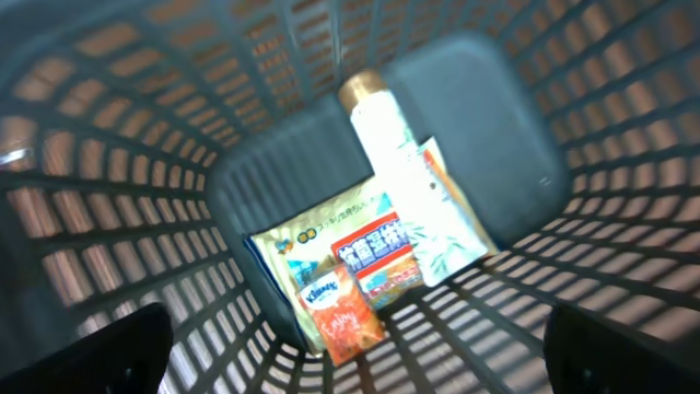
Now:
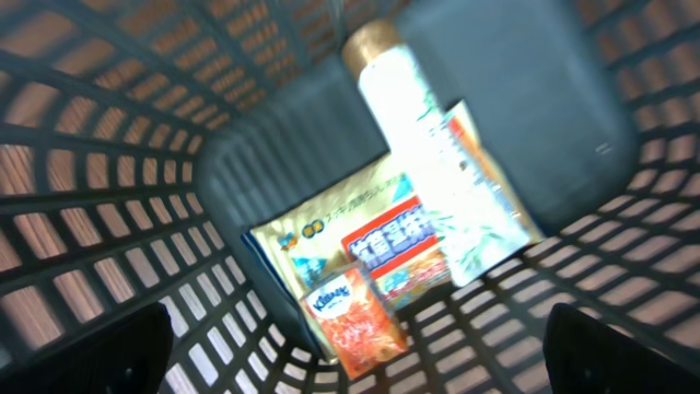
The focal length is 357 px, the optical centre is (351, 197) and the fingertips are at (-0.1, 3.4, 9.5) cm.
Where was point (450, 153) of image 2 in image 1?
[423, 175]
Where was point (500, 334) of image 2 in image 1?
[462, 321]
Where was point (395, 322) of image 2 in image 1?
[375, 316]
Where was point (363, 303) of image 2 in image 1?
[349, 297]
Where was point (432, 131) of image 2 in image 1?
[409, 157]
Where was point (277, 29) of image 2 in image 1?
[293, 70]
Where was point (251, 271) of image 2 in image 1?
[248, 274]
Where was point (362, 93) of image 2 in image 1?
[353, 126]
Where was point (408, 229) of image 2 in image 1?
[387, 238]
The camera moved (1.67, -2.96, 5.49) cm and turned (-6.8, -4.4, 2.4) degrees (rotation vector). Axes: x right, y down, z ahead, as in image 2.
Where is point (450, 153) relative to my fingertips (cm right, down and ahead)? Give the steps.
In image 1: (423, 175)
Lens distortion: small
Without the rotation = (423, 175) rotated by (6.8, 4.4, -2.4) degrees = (451, 127)
Parallax in y = 127 - 153 = -26 px
Pixels from centre = 127 - 197 = -70 px
Depth = (focal length * move down - pixels from centre * move ahead) / parallax = (357 * (-2.96) - (-70) * 5.49) / (-26) = (-1056.72 - (-384.3)) / (-26) = -672.42 / (-26) = 25.9 cm
Right of the camera = (x - centre x) * depth / focal length = (450 - 351) * 25.9 / 357 = 7.2 cm
Down from the camera = (y - centre y) * depth / focal length = (153 - 197) * 25.9 / 357 = -3.2 cm
From the fingertips = (right, down, depth) - fingertips = (7.2, -3.2, 25.9) - (-0.1, 3.4, 9.5) = (7.3, -6.6, 16.4) cm
Between the fingers? no
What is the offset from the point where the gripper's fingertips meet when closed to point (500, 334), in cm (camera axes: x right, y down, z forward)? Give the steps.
In image 1: (462, 321)
Lens distortion: small
Without the rotation = (462, 321) rotated by (6.8, 4.4, -2.4) degrees = (493, 273)
Parallax in y = 273 - 334 = -61 px
Pixels from centre = 273 - 197 = 76 px
Depth = (focal length * move down - pixels from centre * move ahead) / parallax = (357 * (-2.96) - 76 * 5.49) / (-61) = (-1056.72 - 417.24) / (-61) = -1473.96 / (-61) = 24.2 cm
Right of the camera ~ 10.3 cm
Down from the camera ~ 9.4 cm
From the fingertips = (right, down, depth) - fingertips = (10.3, 9.4, 24.2) - (-0.1, 3.4, 9.5) = (10.4, 6.0, 14.7) cm
Between the fingers? no
